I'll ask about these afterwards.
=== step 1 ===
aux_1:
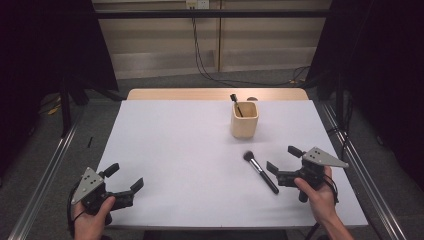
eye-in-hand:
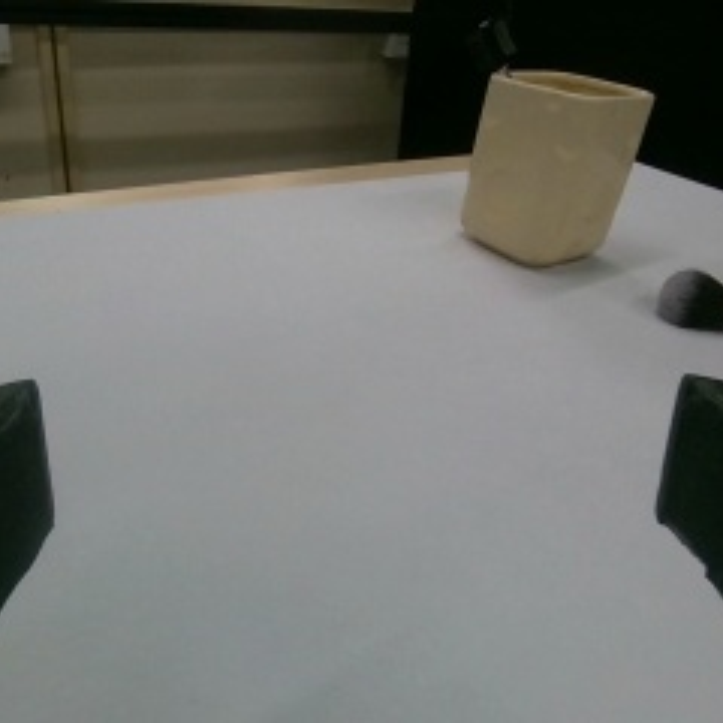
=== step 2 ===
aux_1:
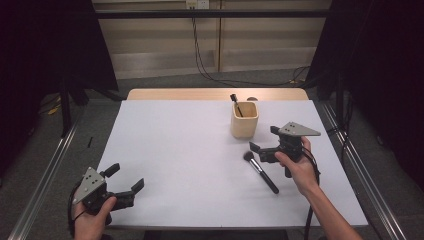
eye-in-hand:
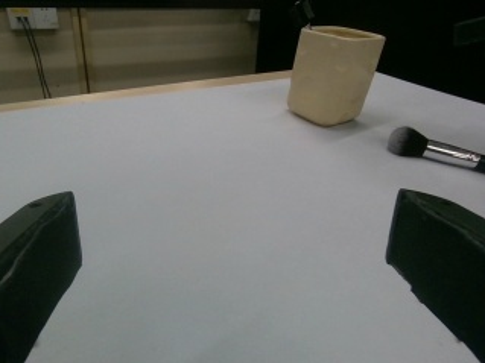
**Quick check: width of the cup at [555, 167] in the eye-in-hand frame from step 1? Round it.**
0.09 m.

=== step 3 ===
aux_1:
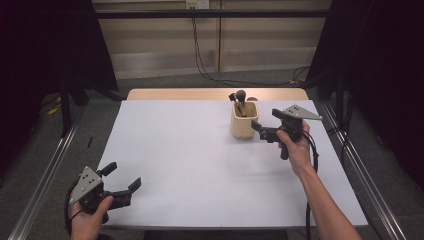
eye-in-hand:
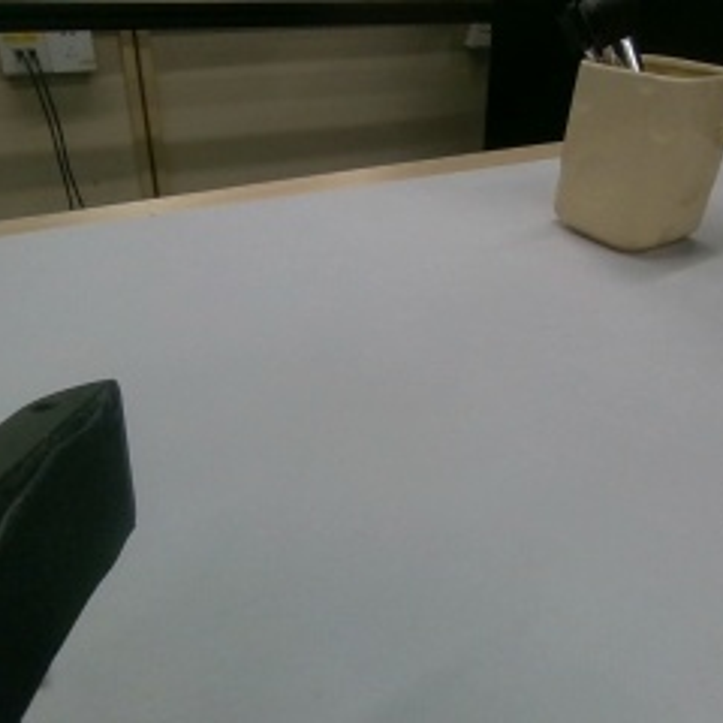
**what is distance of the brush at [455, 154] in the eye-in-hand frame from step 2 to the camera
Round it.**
0.35 m.

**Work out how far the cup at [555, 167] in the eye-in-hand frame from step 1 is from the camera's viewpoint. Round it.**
0.39 m.

